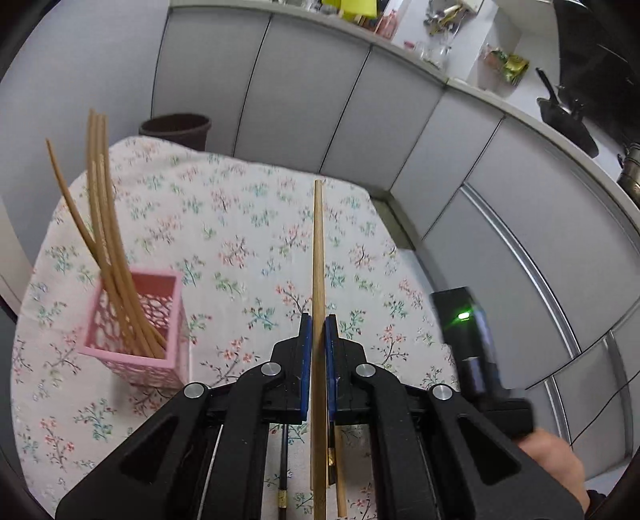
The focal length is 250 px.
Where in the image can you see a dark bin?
[176,128]

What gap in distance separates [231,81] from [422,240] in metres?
1.017

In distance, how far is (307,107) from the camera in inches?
33.33

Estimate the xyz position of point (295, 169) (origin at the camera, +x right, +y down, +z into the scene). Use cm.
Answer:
(-11.0, -41.8, 106.2)

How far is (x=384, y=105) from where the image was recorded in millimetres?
872

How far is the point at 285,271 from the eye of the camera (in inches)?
13.25

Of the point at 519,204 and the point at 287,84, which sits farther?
the point at 287,84

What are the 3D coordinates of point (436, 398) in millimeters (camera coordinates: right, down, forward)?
(37, 43, 63)

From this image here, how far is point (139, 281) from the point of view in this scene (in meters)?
0.158

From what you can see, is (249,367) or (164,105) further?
(164,105)

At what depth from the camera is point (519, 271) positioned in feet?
1.821

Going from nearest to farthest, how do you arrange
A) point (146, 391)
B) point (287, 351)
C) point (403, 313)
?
1. point (287, 351)
2. point (146, 391)
3. point (403, 313)

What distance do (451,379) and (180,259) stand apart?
41.0cm

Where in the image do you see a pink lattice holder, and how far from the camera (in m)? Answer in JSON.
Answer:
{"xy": [136, 340], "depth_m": 0.155}

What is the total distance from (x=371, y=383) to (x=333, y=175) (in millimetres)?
1141

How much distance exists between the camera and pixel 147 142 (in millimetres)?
370

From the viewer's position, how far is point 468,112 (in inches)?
28.18

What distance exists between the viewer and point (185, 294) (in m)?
0.259

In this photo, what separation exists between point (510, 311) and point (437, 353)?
47.4 cm
